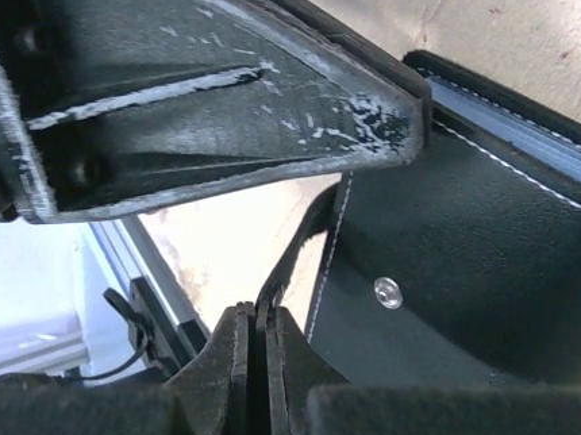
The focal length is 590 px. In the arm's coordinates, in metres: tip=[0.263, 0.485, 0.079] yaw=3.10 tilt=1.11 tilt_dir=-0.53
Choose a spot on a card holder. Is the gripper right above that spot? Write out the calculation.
Card holder: at (508, 238)
Going straight down, the gripper lands at: (365, 298)
Offset right in the picture: about 0.037 m
Offset up in the picture: about 0.031 m
Picture right, in the arm's axes = (cos(yaw), sin(yaw)) = (cos(3.10), sin(3.10)) = (-0.999, 0.042)
Picture up, in the arm's axes = (-sin(yaw), cos(yaw)) = (-0.042, -0.999)
Move = offset right * picture right + offset up * picture up = 0.037 * (-0.999, 0.042) + 0.031 * (-0.042, -0.999) = (-0.038, -0.029) m
Goal = tip + move = (0.263, 0.485) + (-0.038, -0.029) = (0.225, 0.456) m
Length of the move = sqrt((-0.038)^2 + (-0.029)^2) = 0.048 m
Lined up (within 0.02 m)? 0.048 >= 0.02, so no
